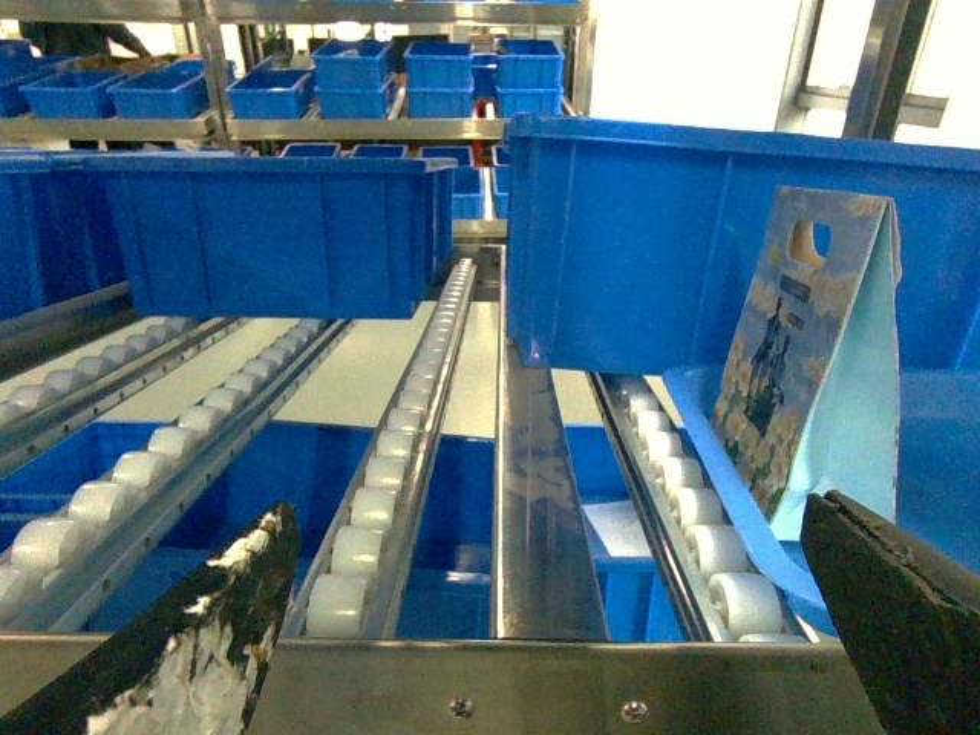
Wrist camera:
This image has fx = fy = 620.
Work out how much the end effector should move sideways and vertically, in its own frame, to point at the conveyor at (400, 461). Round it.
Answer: 3 inches to the left, then 7 inches down
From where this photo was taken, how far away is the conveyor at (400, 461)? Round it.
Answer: 15 inches
